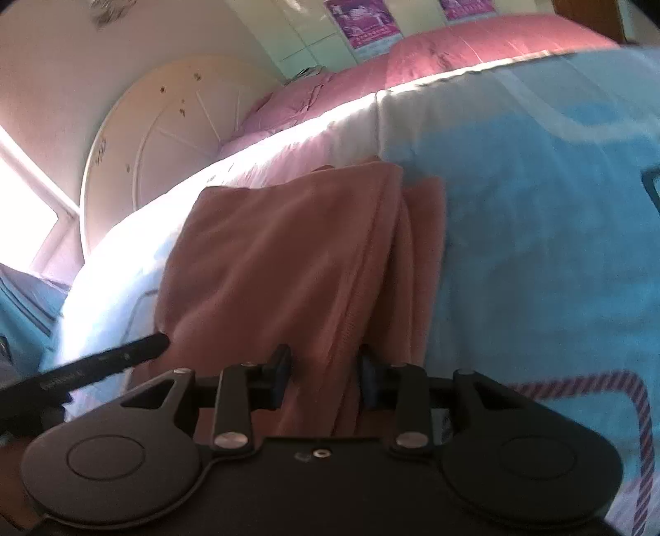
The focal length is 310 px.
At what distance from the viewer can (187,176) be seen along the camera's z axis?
1.24m

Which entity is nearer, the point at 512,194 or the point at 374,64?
the point at 512,194

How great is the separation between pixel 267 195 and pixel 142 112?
132.2cm

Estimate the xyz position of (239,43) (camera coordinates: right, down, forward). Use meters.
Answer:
(-0.638, -1.768, 1.651)

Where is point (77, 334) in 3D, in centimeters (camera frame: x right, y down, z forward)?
(-53.1, 10.0, 49.3)

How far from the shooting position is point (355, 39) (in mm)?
1745

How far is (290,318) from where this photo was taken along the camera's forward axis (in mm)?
146

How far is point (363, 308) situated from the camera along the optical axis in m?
0.13

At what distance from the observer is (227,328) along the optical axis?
159 mm

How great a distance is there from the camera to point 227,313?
0.529 feet

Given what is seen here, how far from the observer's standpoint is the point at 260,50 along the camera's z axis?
1.86 m

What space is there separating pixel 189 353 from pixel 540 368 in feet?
0.61

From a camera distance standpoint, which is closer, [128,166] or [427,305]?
[427,305]

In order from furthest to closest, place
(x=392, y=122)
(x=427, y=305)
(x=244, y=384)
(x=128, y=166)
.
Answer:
(x=128, y=166) > (x=392, y=122) > (x=427, y=305) > (x=244, y=384)

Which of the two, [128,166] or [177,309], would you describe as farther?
[128,166]

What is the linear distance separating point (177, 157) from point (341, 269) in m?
1.37

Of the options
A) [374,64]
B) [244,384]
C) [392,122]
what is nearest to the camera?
[244,384]

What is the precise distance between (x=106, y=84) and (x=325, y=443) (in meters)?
1.64

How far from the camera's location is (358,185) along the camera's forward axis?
0.571 ft

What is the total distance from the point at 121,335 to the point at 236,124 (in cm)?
157.9

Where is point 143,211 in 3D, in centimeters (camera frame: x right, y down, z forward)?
(-45.0, -18.6, 64.6)

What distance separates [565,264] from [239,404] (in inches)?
6.86

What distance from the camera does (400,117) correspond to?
0.962 ft
